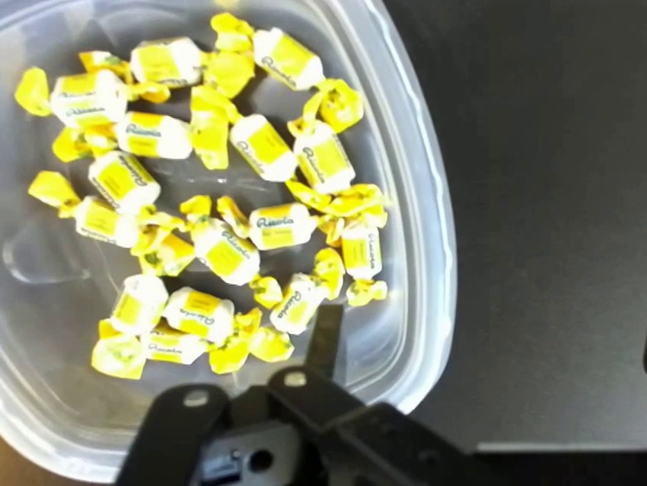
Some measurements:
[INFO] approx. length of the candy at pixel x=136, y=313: 3.1 centimeters
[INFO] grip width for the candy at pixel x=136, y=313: 2.1 centimeters
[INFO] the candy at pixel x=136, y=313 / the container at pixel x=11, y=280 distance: 4.9 centimeters
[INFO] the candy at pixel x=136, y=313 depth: 25.3 centimeters
